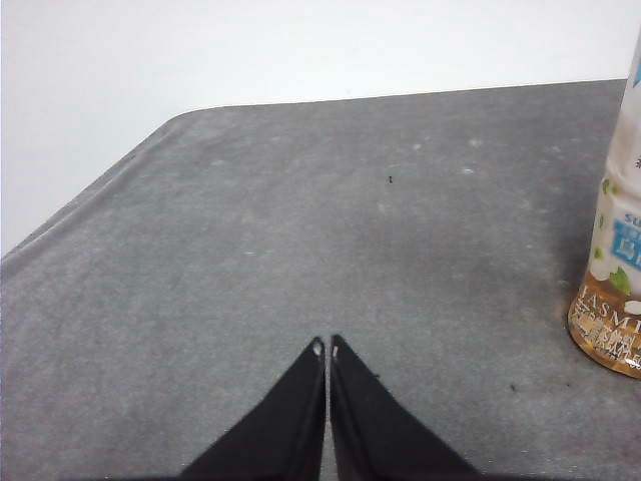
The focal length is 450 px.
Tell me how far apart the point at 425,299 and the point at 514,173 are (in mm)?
201

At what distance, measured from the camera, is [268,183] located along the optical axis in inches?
18.91

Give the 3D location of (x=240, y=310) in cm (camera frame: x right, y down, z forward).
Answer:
(-6.1, 4.8, 31.8)

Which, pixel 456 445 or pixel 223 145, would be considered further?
pixel 223 145

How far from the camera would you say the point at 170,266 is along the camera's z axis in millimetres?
372

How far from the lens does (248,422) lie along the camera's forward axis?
3.17 inches

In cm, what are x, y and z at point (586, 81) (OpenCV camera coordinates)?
(35.9, -22.2, 63.6)

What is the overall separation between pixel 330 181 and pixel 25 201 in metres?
0.67

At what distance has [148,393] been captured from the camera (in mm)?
267

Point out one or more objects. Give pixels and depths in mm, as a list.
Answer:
- jasmine bottle (613, 270): 229 mm

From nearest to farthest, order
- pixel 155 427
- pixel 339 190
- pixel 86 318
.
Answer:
1. pixel 155 427
2. pixel 86 318
3. pixel 339 190

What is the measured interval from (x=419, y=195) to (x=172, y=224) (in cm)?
23.2

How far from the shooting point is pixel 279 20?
64.0 centimetres

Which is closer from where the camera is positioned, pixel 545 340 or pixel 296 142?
pixel 545 340

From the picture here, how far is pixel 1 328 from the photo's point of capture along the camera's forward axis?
330mm

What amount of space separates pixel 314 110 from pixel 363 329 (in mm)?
460

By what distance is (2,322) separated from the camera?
0.34m

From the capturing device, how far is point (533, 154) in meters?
0.47
